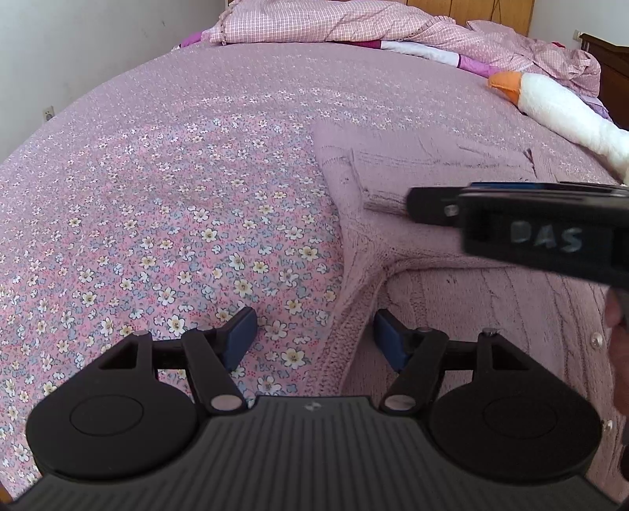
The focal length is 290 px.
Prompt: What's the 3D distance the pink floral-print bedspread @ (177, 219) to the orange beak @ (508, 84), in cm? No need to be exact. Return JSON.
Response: {"result_cm": 75}

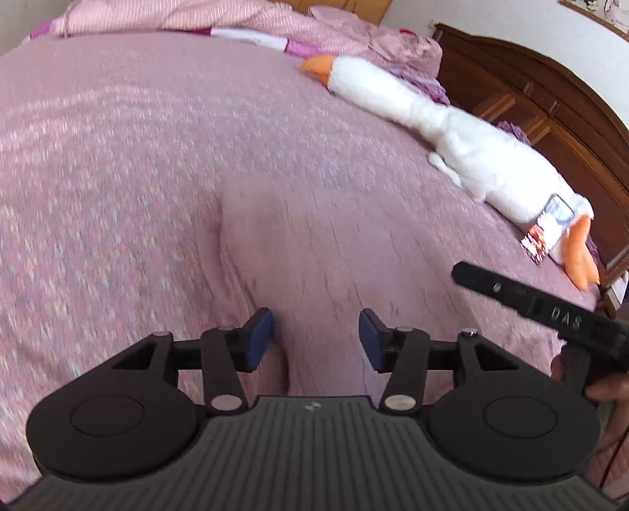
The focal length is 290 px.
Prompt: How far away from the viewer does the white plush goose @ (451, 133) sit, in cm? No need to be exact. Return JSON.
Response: {"result_cm": 58}

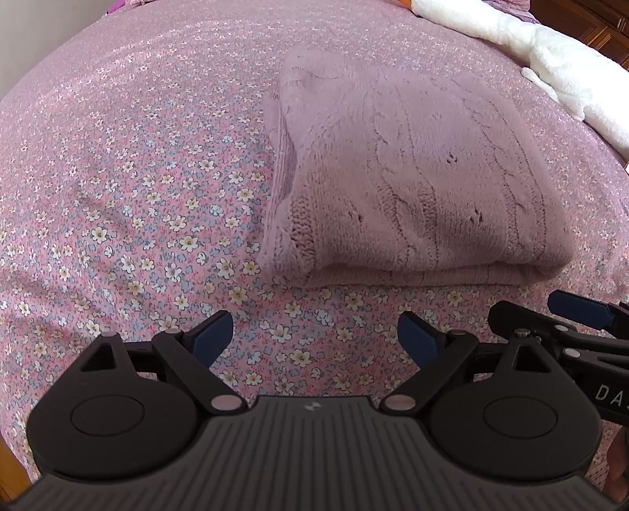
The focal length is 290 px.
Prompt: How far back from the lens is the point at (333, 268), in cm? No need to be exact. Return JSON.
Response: {"result_cm": 16}

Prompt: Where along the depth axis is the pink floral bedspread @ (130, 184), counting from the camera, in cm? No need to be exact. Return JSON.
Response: {"result_cm": 20}

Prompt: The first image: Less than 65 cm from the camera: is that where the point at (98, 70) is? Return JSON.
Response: {"result": false}

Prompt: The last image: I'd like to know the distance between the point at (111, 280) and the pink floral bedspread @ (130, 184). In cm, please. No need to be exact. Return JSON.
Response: {"result_cm": 8}

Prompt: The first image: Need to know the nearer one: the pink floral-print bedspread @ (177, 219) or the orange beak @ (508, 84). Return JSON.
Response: {"result": "pink floral-print bedspread"}

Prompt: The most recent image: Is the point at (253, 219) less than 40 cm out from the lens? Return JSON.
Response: {"result": true}

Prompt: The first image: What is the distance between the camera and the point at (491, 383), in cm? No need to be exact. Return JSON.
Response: {"result_cm": 6}

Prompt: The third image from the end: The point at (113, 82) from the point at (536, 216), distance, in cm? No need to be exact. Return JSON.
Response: {"result_cm": 81}

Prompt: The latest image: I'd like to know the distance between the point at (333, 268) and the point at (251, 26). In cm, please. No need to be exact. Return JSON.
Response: {"result_cm": 46}

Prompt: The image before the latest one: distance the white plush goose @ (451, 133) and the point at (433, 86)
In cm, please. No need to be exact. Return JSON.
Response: {"result_cm": 89}

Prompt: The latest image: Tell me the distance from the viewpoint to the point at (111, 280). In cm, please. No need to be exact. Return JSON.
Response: {"result_cm": 16}

